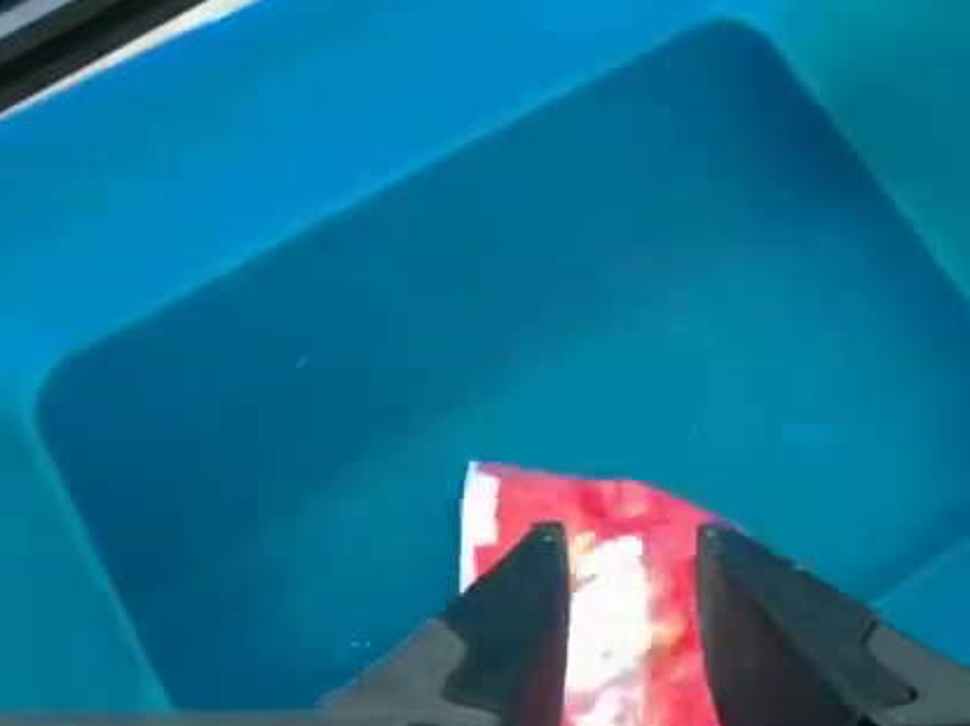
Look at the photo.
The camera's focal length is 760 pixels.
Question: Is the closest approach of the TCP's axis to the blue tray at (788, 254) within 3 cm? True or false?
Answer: False.

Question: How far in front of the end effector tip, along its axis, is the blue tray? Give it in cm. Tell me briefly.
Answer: 11.7 cm from the fingertips.

